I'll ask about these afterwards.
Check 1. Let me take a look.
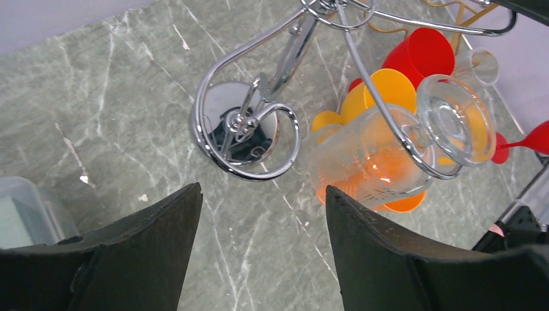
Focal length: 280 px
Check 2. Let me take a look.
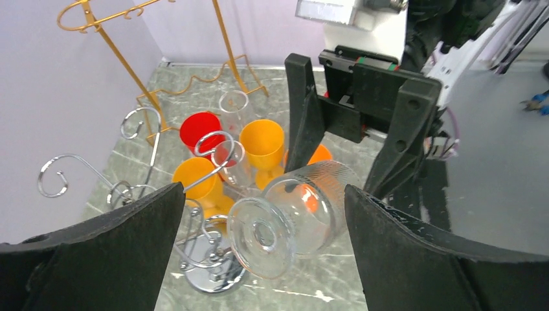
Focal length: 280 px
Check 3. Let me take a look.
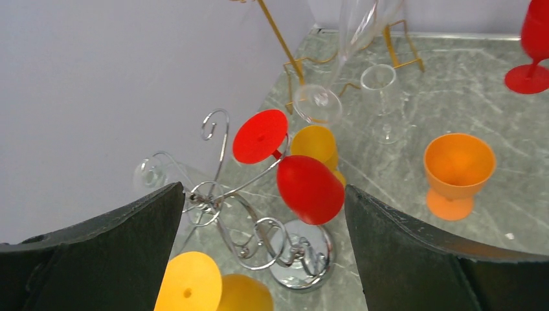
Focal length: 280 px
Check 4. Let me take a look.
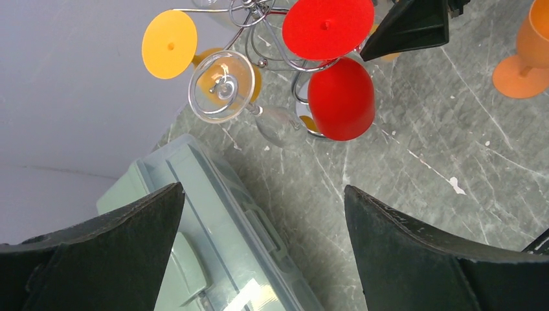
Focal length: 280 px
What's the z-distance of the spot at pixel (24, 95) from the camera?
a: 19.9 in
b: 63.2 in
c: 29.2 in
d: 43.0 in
a
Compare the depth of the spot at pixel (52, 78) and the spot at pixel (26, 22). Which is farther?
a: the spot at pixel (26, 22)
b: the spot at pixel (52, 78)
b
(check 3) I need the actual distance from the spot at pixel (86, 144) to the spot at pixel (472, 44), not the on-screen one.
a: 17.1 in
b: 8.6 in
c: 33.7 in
c
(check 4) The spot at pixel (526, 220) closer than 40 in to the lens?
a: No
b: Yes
b
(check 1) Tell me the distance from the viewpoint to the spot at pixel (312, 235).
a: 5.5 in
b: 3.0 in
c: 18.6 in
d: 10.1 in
c
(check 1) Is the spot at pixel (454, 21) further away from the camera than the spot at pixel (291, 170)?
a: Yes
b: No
a
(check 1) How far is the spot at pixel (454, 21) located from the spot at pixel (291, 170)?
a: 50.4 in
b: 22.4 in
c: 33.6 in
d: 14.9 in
b
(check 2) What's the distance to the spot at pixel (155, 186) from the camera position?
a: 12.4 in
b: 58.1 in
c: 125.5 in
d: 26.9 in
d
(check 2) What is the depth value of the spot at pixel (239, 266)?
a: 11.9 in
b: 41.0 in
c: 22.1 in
c
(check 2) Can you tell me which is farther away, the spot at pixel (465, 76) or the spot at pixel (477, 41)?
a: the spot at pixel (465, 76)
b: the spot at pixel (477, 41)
a
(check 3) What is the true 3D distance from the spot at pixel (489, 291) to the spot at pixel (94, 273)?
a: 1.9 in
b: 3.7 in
b
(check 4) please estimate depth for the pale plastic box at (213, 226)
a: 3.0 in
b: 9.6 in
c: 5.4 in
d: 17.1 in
d
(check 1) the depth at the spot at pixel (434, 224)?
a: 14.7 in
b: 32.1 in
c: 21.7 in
c
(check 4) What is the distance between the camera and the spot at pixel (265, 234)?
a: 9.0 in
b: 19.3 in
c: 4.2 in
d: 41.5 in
b
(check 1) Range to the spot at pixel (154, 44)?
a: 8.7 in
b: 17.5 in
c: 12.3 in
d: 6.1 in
b
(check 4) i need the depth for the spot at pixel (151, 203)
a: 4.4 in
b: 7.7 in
a
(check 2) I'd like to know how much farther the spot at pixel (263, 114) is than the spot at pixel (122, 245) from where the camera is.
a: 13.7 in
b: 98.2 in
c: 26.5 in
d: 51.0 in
c
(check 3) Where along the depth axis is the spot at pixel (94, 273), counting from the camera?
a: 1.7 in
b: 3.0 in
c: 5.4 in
b
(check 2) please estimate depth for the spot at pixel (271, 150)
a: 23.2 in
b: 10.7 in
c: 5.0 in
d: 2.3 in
a
